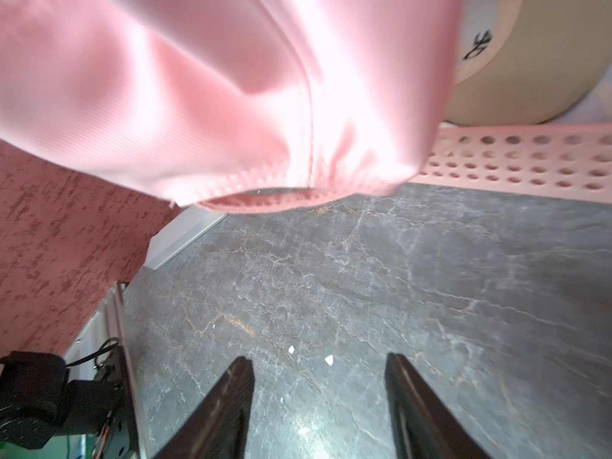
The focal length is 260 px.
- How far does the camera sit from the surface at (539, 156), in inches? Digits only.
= 6.5
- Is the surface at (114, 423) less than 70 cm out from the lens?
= Yes
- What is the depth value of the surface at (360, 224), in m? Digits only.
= 0.298
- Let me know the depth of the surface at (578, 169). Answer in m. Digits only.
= 0.161
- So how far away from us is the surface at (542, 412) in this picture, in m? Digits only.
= 0.157
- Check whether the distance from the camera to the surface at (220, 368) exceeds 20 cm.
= Yes
